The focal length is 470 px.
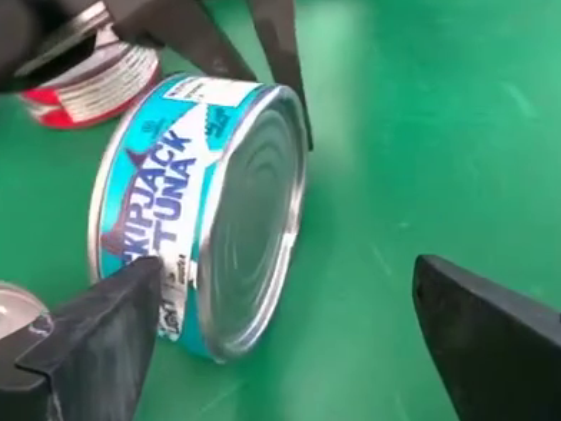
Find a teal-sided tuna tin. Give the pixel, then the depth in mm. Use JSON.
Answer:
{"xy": [206, 211], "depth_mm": 109}

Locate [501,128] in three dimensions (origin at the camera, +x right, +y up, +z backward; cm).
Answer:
(9.6, 3.6, -20.7)

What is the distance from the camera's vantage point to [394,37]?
254 millimetres

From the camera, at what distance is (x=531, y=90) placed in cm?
21.8

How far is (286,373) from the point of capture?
0.16 metres

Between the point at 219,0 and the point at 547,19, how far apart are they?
0.19 metres

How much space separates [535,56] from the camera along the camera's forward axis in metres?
0.23

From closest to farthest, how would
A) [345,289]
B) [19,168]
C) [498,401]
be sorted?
[498,401] → [345,289] → [19,168]

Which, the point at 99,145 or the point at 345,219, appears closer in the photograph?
the point at 345,219

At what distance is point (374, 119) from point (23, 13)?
0.15 metres

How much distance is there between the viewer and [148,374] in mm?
164

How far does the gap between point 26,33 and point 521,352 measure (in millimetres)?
161

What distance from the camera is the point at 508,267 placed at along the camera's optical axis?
6.70 inches

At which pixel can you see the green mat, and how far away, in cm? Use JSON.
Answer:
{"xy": [543, 133], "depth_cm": 20.3}

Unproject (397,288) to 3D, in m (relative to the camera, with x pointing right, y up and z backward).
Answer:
(0.042, -0.028, -0.171)

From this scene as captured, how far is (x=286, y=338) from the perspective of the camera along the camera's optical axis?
0.543ft

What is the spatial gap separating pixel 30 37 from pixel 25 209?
0.332 ft

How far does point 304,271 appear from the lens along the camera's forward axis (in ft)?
0.59

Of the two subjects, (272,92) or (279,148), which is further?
(279,148)
